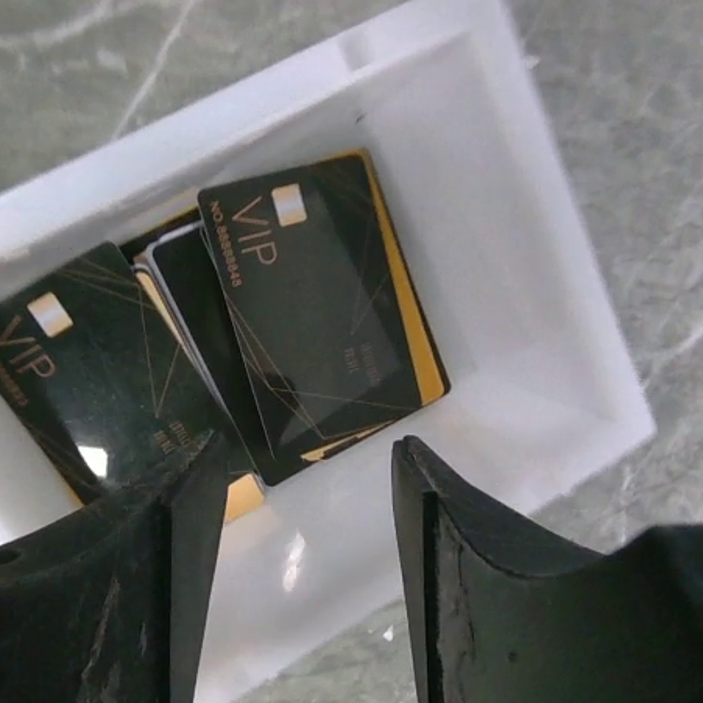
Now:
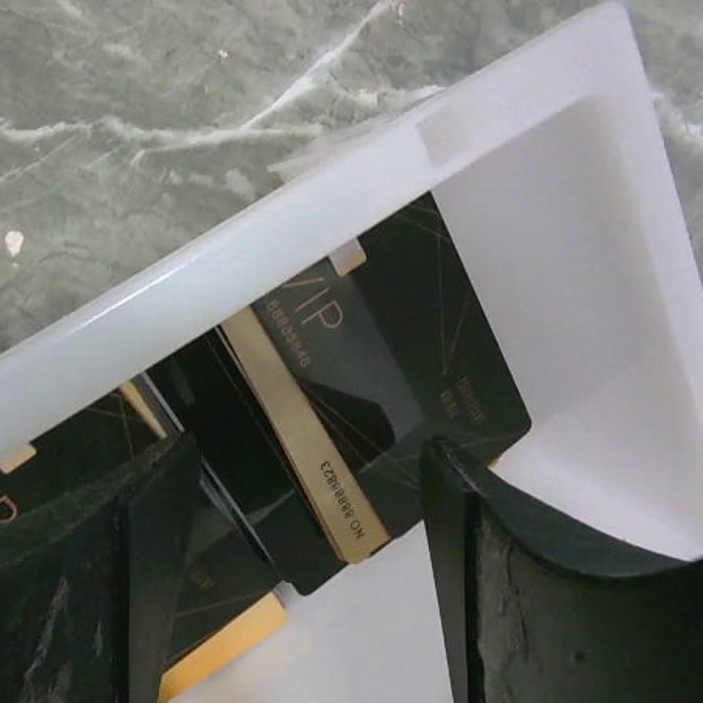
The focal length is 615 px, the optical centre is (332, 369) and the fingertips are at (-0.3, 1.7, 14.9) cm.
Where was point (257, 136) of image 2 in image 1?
[112, 14]
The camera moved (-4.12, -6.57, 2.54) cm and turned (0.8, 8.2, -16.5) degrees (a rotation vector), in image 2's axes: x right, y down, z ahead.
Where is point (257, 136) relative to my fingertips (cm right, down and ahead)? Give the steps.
Match in image 1: (112, 14)
Lens distortion: small
With the camera's turn undone = (112, 14) rotated by (-0.8, -8.2, 16.5) degrees = (127, -55)
Shift in y = -55 − 136 = -191 px
Pixels from centre = -55 − 369 = -424 px
Depth = (focal length × move down − pixels from centre × move ahead) ÷ shift = (615 × (-6.57) − (-424) × 2.54) ÷ (-191) = (-4040.55 − (-1076.96)) ÷ (-191) = -2963.59 ÷ (-191) = 15.5 cm
Right of the camera = (x − centre x) × depth ÷ focal length = (257 − 332) × 15.5 ÷ 615 = -1.9 cm
Down from the camera = (y − centre y) × depth ÷ focal length = (136 − 369) × 15.5 ÷ 615 = -5.9 cm
From the fingertips = (right, down, depth) − fingertips = (-1.9, -5.9, 15.5) − (-0.3, 1.7, 14.9) = (-1.6, -7.6, 0.6) cm
Between the fingers? no
